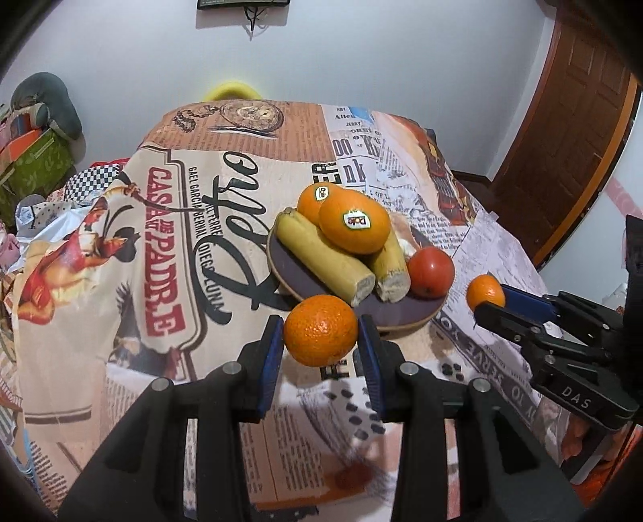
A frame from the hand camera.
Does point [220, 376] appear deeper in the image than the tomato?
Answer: no
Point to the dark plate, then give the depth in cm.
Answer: [406, 319], 19.6 cm
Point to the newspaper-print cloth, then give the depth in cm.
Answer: [169, 249], 23.2 cm
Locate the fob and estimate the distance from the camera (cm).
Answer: not visible
